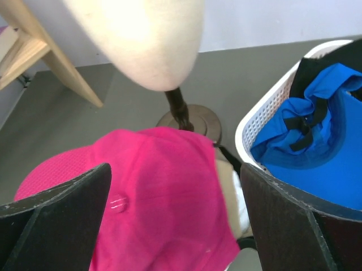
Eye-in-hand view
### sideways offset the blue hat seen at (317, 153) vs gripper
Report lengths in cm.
23.7 centimeters right

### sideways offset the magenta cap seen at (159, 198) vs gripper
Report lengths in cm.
1.4 centimeters left

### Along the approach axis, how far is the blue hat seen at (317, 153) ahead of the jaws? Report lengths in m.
~0.139 meters

